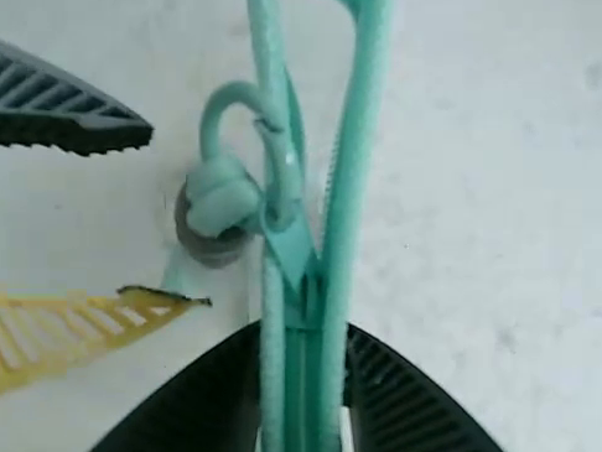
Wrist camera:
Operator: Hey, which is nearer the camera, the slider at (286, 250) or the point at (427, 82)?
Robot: Of the slider at (286, 250) and the point at (427, 82), the lower depth value goes to the slider at (286, 250).
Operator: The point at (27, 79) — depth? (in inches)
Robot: The point at (27, 79) is at a depth of 5 inches.
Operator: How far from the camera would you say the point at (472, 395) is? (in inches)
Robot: The distance from the camera to the point at (472, 395) is 12 inches.
